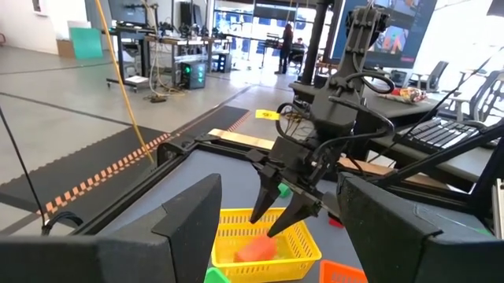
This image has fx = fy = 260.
To align with the gripper, the yellow tray near column 296, row 240 must be shifted in the image frame to the left.
In the camera's frame, moving the red block near column 260, row 251 to where the yellow tray near column 296, row 240 is takes 60 mm right, 3 mm up and 32 mm forward.
